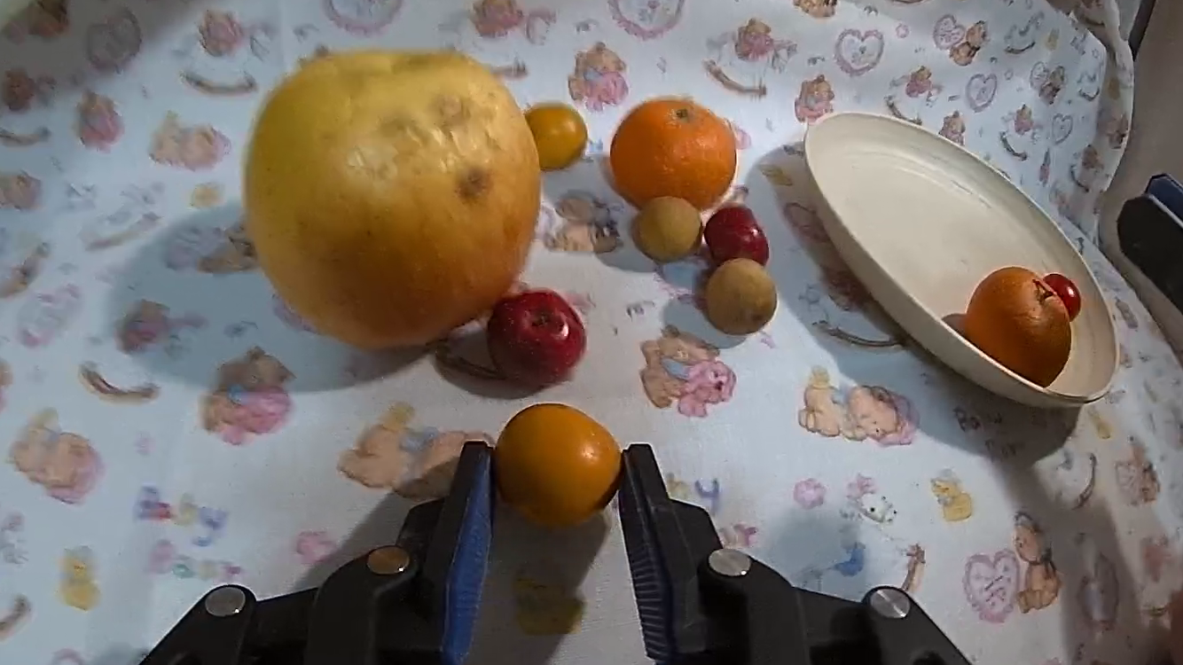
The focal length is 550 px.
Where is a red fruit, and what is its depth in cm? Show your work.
Pixel: (536, 337)
Endpoints: (524, 290), (548, 386)
Size in the image = √((548 - 524)² + (386 - 290)²) = 99 px
True size ≈ 2.7 cm
Depth = focal length × true size / size in the image = 550 × 2.7 / 99 = 15.0 cm
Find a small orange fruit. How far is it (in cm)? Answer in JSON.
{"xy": [558, 462], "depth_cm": 10.9}
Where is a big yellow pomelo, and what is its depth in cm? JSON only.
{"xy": [389, 196], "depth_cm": 11.3}
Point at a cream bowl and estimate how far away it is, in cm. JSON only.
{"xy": [890, 187], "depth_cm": 23.9}
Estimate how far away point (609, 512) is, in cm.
13.0
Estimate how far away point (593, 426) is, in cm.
11.7
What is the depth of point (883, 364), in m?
0.169
